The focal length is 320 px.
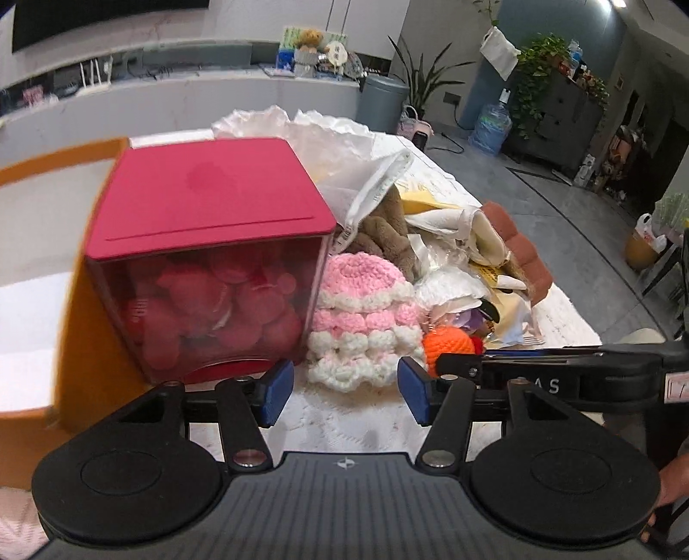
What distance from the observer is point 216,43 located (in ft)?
3.977

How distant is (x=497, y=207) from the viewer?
0.343 metres

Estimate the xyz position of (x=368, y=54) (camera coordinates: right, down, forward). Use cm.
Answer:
(13.0, -138.7, 154.2)

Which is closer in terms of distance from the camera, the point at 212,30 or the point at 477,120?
the point at 212,30

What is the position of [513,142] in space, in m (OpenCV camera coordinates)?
(1.352, -1.177, 2.152)

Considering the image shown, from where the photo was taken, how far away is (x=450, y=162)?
5.616 feet

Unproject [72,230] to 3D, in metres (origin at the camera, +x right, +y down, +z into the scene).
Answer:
(-0.232, -0.049, 0.196)

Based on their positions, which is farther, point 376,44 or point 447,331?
point 376,44

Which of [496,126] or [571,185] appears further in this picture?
[571,185]

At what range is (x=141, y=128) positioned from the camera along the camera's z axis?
1.176 m

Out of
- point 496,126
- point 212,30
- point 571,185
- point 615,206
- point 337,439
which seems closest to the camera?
point 337,439

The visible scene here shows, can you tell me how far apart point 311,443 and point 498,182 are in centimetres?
194.3

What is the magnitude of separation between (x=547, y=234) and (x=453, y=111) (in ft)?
4.105

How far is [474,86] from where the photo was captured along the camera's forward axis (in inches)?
75.22

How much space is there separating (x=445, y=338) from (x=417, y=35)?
6.834ft

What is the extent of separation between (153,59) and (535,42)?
2603mm

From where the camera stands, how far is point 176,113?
1.213 meters

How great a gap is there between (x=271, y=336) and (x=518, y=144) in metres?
2.670

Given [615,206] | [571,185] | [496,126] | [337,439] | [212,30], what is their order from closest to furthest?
[337,439]
[212,30]
[496,126]
[571,185]
[615,206]

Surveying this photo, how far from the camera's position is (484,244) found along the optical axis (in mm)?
301

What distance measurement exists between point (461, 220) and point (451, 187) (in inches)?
10.88

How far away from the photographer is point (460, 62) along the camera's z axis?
172.2cm

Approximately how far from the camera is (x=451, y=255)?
11.53 inches
